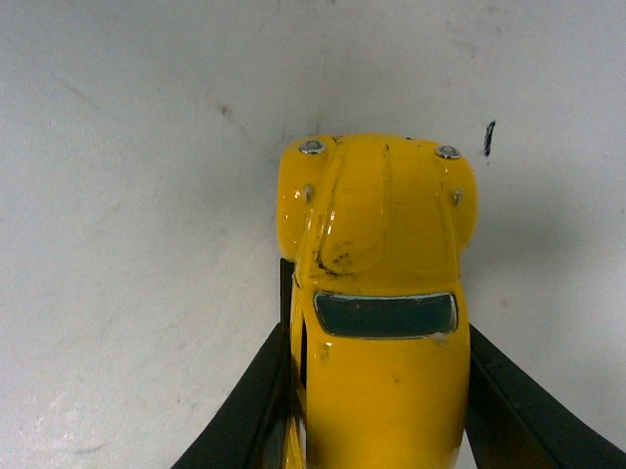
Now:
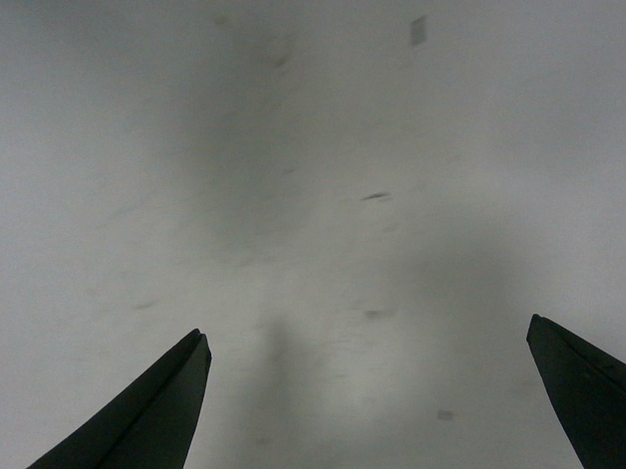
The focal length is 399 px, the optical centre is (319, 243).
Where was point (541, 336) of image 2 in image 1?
on the gripper
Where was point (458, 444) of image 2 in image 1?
out of view
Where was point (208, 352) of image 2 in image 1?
on the gripper
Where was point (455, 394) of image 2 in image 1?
out of view
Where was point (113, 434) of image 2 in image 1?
on the gripper
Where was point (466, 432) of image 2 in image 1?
out of view
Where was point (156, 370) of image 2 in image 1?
on the gripper
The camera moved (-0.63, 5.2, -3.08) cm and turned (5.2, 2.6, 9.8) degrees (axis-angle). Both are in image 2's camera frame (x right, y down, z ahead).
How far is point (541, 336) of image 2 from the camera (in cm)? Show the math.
In image 1: it moves with the camera, so can't triangulate
Depth ≈ 9.5 cm
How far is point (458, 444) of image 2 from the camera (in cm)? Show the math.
In image 1: out of view, so can't triangulate
Depth ≈ 15.4 cm
